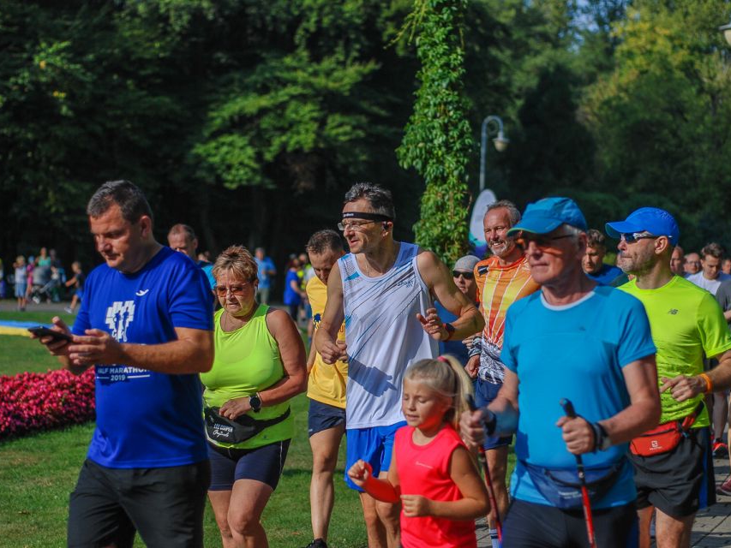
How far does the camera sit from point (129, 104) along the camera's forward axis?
3627cm

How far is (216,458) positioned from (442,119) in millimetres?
8150

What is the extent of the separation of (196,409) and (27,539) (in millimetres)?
3586

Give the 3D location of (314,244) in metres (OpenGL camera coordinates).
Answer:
(-0.37, 0.22, -8.02)

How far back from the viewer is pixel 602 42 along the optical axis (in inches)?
2754

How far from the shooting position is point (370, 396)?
6004mm

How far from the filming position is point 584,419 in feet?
12.3

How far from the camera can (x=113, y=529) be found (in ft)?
14.7

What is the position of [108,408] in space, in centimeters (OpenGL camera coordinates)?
(-105, -55, -441)

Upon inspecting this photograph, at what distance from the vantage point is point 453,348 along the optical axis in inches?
381

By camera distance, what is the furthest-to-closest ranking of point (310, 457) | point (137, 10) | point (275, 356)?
point (137, 10) > point (310, 457) > point (275, 356)

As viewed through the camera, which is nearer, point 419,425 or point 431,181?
point 419,425

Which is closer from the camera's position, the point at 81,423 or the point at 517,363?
the point at 517,363

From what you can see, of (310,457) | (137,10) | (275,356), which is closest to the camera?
(275,356)

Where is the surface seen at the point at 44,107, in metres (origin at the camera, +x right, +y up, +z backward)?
(-10.49, 5.44, -35.39)

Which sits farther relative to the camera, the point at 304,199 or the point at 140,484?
the point at 304,199

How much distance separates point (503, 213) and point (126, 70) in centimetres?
3253

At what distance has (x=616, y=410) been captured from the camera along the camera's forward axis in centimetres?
388

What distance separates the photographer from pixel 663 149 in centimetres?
5239

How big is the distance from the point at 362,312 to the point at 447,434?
1.63 metres

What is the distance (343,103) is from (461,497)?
33.8 metres

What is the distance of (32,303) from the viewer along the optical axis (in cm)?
3424

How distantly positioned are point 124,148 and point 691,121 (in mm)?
26846
